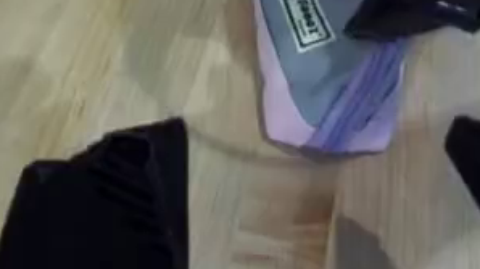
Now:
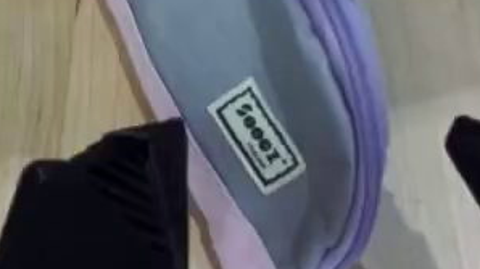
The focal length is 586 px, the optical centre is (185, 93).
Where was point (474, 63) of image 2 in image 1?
out of view
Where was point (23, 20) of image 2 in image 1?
out of view
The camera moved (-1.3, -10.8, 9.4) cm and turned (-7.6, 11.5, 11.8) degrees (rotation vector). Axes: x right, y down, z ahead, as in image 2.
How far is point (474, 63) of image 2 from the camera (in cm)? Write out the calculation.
Same point in image 1: out of view, so can't triangulate
Estimated depth ≈ 31.5 cm
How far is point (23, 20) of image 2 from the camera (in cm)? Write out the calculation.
Same point in image 1: out of view, so can't triangulate
Estimated depth ≈ 28.1 cm
